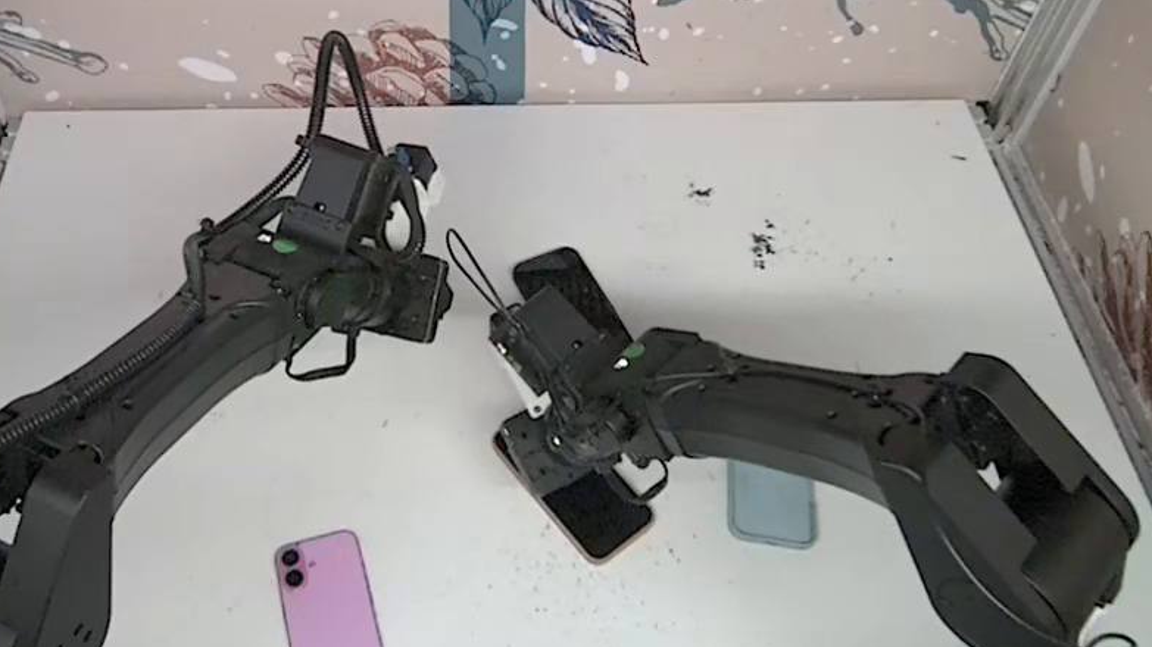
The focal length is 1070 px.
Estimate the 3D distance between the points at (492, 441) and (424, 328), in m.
0.20
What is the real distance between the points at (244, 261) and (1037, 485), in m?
0.45
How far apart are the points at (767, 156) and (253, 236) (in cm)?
72.4
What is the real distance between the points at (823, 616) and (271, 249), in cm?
56.1
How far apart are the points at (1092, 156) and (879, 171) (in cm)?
20.7
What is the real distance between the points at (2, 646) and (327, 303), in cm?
26.8
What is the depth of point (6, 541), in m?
0.51
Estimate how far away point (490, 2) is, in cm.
117.2
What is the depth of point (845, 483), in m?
0.56
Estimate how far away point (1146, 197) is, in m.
1.09
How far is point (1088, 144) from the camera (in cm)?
112.7
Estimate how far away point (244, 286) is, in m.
0.63
